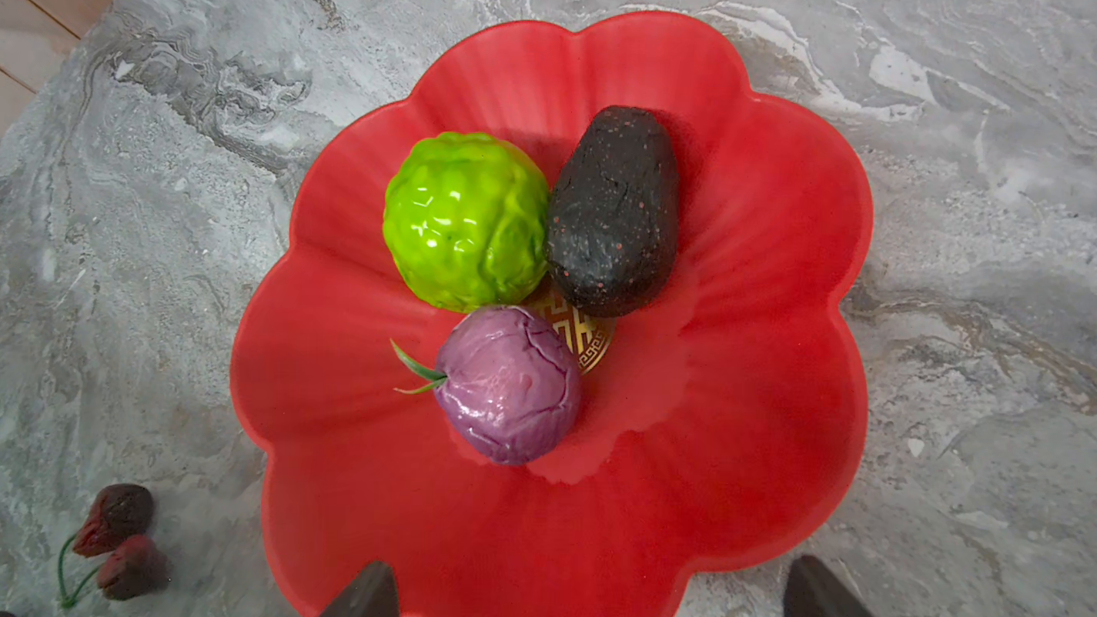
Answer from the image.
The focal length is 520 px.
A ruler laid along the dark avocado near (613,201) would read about 84 mm.
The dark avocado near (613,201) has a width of 50 mm.
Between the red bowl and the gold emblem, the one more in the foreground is the red bowl.
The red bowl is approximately 245 mm in width.
